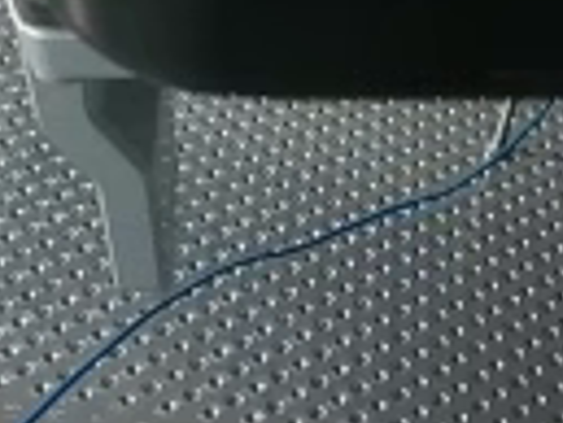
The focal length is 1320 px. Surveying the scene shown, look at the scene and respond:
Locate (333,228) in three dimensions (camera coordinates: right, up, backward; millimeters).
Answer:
(29, -10, -738)

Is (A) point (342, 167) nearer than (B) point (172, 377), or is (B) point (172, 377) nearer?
(B) point (172, 377)

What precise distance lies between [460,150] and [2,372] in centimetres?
32.5

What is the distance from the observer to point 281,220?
736mm

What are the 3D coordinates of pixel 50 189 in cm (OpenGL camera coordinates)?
(-12.7, 1.2, -73.0)

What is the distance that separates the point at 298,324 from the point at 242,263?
5.2cm

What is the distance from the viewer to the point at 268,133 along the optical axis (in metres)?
0.797

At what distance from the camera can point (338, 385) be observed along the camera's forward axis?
645mm

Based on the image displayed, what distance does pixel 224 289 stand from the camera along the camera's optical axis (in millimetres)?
687

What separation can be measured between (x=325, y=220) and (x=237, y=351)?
0.117 meters

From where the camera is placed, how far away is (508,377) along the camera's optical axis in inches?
26.20

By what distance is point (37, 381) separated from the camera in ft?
2.043

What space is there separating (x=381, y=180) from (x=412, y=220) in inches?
1.47

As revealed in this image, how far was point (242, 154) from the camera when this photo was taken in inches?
30.67

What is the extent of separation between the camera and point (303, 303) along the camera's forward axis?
2.255ft

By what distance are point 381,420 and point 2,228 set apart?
22.6 cm

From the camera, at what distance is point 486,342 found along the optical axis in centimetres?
68.4

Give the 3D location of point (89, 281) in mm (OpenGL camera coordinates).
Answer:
(-98, -36, -679)

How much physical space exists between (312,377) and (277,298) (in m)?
0.057
